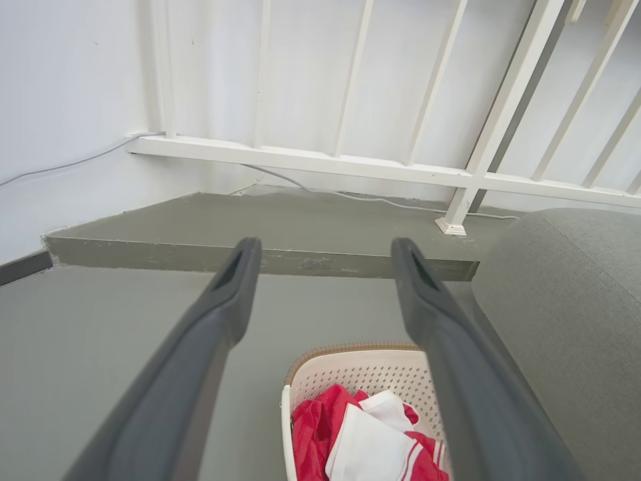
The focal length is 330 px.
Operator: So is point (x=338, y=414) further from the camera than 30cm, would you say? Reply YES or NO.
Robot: YES
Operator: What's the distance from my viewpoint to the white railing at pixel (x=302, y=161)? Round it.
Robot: 78cm
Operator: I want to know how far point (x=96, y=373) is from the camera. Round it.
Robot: 53cm
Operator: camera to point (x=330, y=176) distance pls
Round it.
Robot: 104cm
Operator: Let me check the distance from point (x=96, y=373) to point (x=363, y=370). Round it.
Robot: 44cm
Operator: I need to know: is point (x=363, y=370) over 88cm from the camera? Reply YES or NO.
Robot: NO
